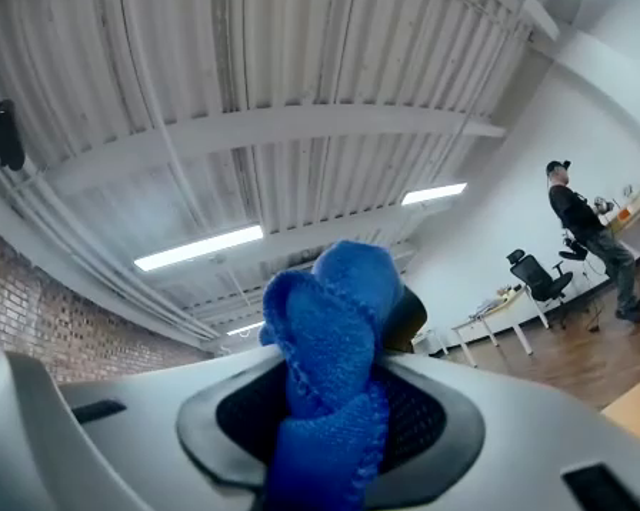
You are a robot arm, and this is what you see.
Looking at pixel (x=376, y=240) and pixel (x=492, y=220), the one further back is pixel (x=376, y=240).
Going straight from pixel (x=312, y=164) to pixel (x=376, y=240) covers 2.73 m.
Relative to pixel (x=302, y=127), pixel (x=467, y=102) is further back by 0.47 m.
